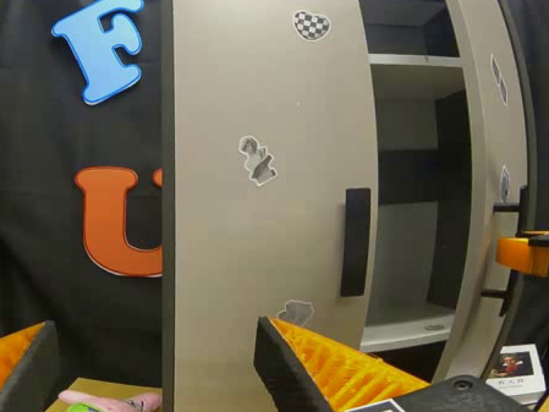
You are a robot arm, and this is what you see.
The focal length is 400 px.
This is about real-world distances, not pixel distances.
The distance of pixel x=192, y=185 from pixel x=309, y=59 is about 8.7 inches.
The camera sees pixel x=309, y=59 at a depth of 17.2 inches.
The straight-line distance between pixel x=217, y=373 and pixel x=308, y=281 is 7.2 inches.
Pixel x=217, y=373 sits 18.8 inches from the camera.
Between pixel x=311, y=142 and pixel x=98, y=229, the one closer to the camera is pixel x=311, y=142.
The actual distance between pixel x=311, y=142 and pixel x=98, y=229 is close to 25.4 inches.
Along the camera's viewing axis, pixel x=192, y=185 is 17.3 inches out.
